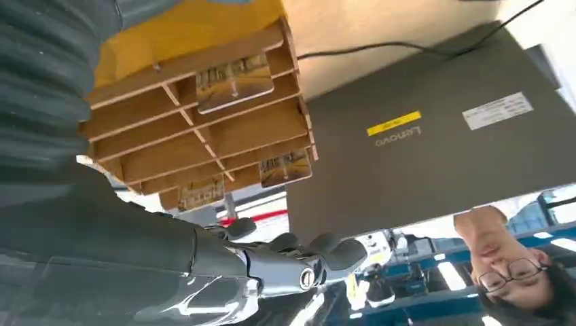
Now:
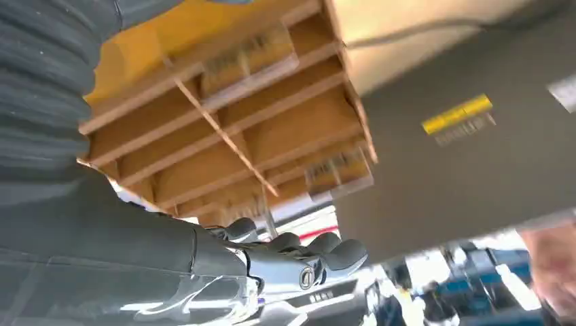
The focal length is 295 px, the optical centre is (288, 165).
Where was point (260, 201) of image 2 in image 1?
[220, 185]
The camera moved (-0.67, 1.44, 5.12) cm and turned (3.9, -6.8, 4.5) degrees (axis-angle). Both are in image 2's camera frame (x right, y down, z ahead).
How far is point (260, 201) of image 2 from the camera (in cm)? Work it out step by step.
Same point in image 1: (220, 185)
Lens distortion: small
With the camera's turn undone = (220, 185) rotated by (-3.9, 6.8, -4.5) degrees = (258, 209)
Shift in y = 209 - 201 = 8 px, too small to triangulate
Depth ≈ 27.1 cm
